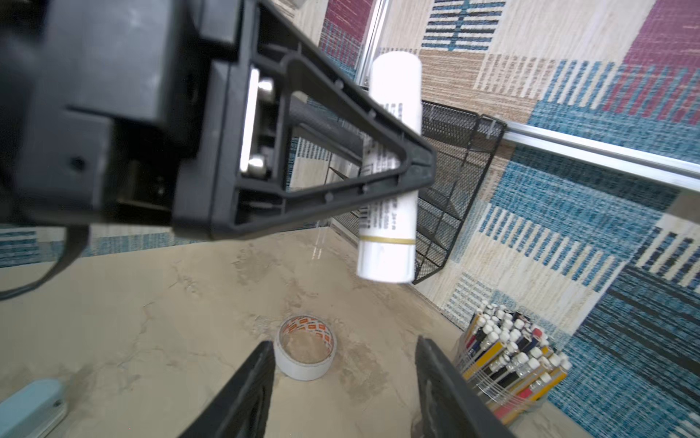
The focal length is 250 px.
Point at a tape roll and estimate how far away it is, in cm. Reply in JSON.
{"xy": [302, 371], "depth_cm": 32.3}
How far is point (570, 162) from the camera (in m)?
0.421
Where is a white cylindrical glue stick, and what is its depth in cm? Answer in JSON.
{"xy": [387, 222], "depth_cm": 9.8}
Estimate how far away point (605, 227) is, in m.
0.398
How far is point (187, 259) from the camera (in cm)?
46.8
